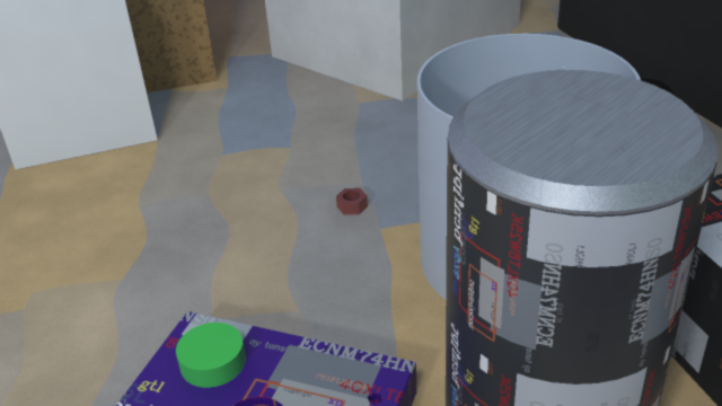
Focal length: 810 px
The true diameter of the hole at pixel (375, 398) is 5 mm.
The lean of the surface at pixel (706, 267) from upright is 0 degrees.
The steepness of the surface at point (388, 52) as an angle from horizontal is 90 degrees.
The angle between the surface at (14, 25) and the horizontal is 90 degrees.
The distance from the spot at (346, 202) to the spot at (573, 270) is 199 mm.
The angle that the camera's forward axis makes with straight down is 55 degrees.
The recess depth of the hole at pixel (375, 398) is 3 mm.
